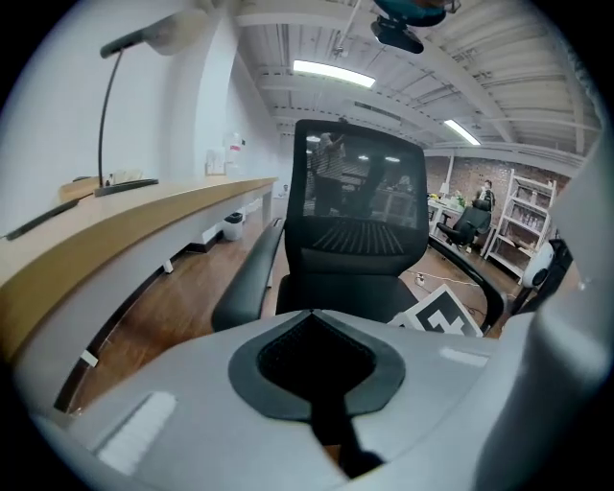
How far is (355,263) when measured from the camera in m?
0.483

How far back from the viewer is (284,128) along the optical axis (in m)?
4.041

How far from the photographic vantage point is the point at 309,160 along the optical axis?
1.301ft

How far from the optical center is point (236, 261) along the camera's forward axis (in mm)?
1272

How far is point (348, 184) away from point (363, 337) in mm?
430

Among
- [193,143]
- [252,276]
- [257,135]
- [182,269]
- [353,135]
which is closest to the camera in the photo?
[252,276]

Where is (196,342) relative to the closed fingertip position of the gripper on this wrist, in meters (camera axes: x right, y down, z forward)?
(-0.067, 0.000, -0.054)

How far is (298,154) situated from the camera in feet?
1.281

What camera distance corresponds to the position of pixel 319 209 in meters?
0.408

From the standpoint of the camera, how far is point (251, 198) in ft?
1.342

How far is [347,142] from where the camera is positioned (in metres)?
0.409

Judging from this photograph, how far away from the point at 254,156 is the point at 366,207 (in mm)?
3411

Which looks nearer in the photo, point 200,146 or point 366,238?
point 366,238

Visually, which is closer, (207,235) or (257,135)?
(207,235)

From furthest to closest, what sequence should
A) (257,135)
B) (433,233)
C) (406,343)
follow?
(257,135), (433,233), (406,343)

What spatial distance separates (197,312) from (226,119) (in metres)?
2.441

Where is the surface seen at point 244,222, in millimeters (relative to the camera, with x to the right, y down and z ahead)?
(-1007, -318, 2184)

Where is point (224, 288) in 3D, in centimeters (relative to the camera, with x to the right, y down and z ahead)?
(-60.4, 34.0, 95.1)

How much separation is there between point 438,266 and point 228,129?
3.600m

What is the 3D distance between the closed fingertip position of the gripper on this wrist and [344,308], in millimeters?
332

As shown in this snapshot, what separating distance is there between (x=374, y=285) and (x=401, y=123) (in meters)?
4.837

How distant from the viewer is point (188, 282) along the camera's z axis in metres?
0.917

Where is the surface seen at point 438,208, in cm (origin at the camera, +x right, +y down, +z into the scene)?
(227.7, -58.0, 197.1)

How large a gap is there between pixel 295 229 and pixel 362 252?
9.18 inches

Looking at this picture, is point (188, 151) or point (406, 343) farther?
point (188, 151)

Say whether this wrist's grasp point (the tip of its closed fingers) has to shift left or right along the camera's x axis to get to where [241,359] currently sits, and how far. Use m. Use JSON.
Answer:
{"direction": "left", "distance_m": 0.037}

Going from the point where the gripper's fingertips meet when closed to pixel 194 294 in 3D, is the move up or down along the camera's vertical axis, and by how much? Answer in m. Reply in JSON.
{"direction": "down", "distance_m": 0.318}
